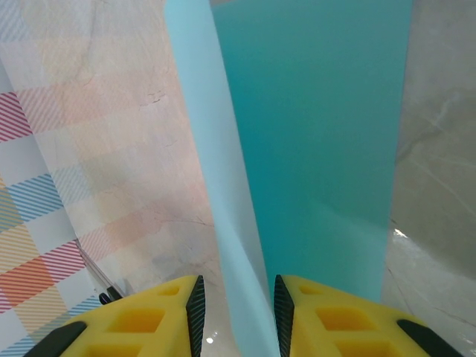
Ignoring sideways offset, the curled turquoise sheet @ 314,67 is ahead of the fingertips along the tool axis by 3 centimetres.
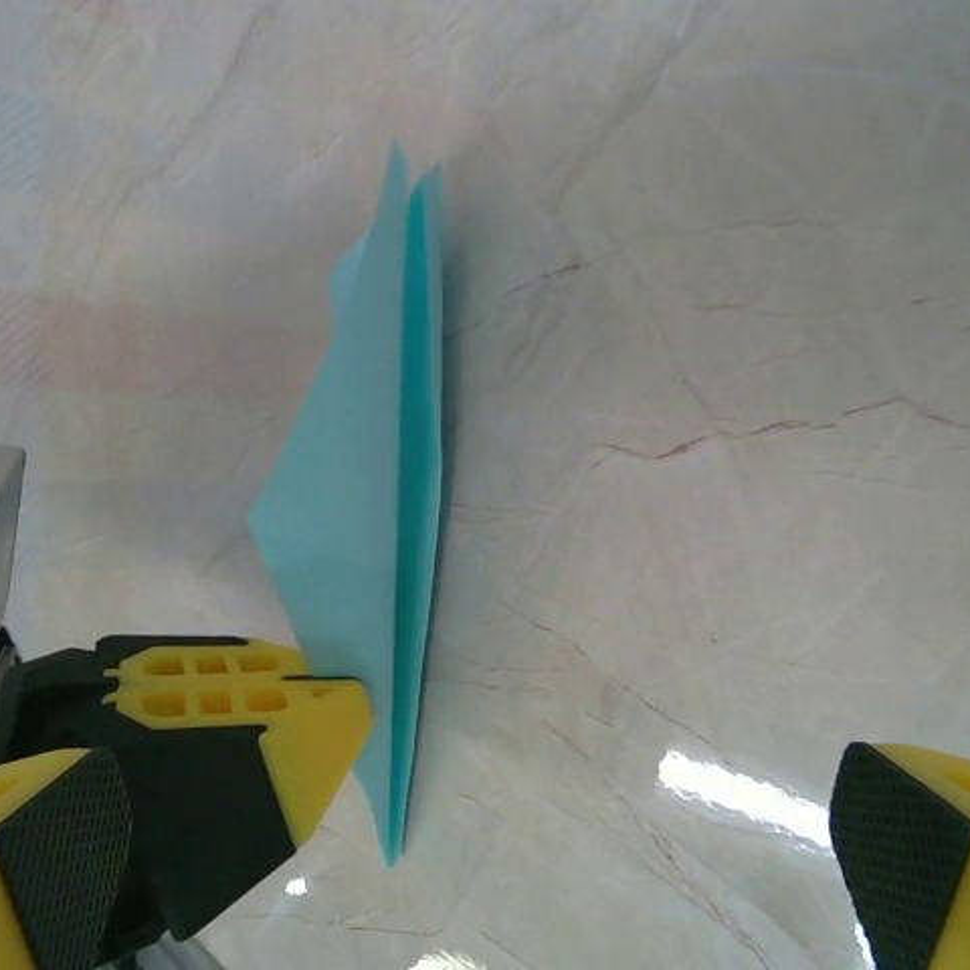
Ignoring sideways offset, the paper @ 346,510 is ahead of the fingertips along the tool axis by 12 centimetres.
